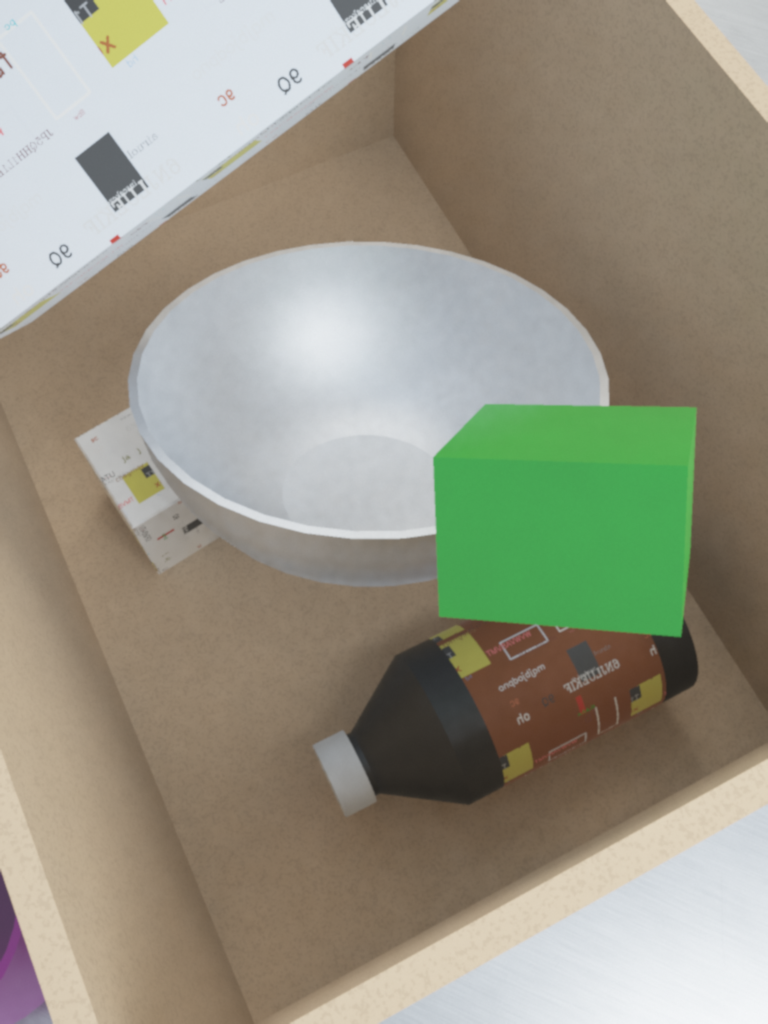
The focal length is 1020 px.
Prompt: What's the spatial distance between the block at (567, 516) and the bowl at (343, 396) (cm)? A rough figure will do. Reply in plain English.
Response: The 3D distance between the block at (567, 516) and the bowl at (343, 396) comes to 21cm.

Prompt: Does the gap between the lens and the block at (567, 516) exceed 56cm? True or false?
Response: False

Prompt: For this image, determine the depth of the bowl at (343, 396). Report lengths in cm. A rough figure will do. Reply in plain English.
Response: The z-distance from the camera to the bowl at (343, 396) is 43cm.

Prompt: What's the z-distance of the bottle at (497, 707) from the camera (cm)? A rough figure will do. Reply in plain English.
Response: The bottle at (497, 707) is at a depth of 37cm.

